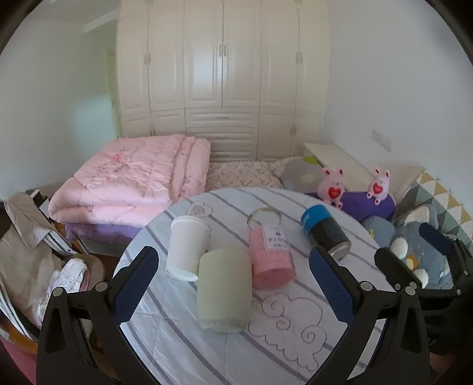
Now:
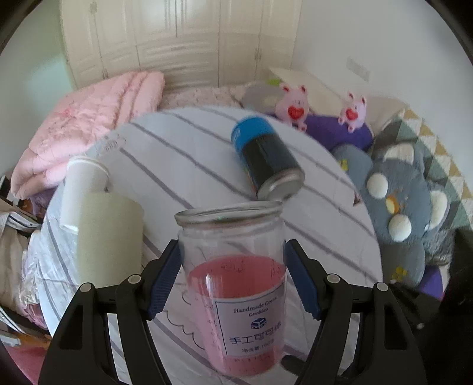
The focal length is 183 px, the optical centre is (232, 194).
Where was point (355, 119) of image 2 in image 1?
[380, 192]
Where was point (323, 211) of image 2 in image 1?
[361, 268]
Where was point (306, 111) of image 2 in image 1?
[342, 190]
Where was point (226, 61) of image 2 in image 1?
[265, 135]
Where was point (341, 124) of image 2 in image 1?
[369, 198]
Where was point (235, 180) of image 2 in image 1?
[306, 249]
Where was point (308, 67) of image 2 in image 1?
[338, 141]
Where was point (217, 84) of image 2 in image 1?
[256, 157]
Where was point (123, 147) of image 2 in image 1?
[212, 214]
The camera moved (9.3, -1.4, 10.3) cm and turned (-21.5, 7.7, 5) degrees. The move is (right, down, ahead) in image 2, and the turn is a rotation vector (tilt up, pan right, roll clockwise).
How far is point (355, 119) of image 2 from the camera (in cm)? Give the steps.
In image 1: (380, 192)
Lens distortion: too large to triangulate
Estimated depth ~ 57.1 cm
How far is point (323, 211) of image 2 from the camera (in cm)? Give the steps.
In image 1: (361, 268)
Lens distortion: too large to triangulate
Estimated depth ~ 22.6 cm
